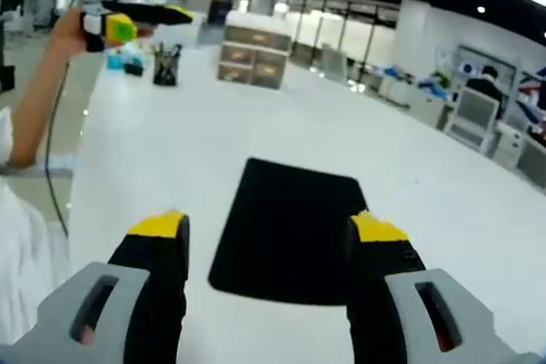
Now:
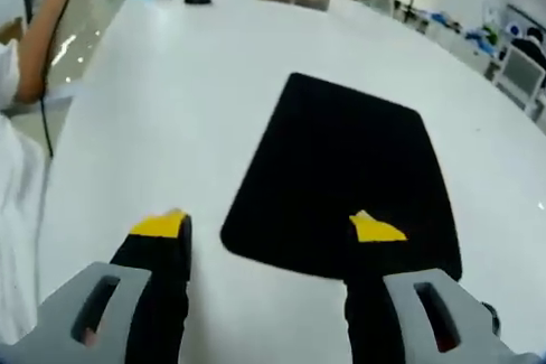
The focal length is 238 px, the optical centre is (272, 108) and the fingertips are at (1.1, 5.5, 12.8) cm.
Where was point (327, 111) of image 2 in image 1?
[278, 191]
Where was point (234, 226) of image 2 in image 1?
[217, 274]
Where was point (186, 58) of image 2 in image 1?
[161, 145]
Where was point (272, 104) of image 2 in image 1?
[233, 191]
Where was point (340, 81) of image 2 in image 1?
[290, 161]
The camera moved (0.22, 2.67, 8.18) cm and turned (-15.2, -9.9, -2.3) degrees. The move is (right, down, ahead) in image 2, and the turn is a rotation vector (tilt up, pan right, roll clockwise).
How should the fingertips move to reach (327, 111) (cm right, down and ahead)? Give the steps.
In image 1: (278, 191)
Lens distortion: too large to triangulate
Depth ~ 27.0 cm
Right of the camera ~ 6.4 cm
Down from the camera ~ 0.4 cm
From the fingertips = (right, down, depth) - fingertips = (6.4, 0.4, 27.0) - (1.1, 5.5, 12.8) = (5.3, -5.1, 14.2) cm
Between the fingers? no
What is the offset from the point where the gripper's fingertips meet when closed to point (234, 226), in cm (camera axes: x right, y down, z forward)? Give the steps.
In image 1: (217, 274)
Lens distortion: too large to triangulate
Depth ~ 14.4 cm
Right of the camera ~ -2.5 cm
Down from the camera ~ 7.9 cm
From the fingertips = (right, down, depth) - fingertips = (-2.5, 7.9, 14.4) - (1.1, 5.5, 12.8) = (-3.6, 2.4, 1.6) cm
Between the fingers? no
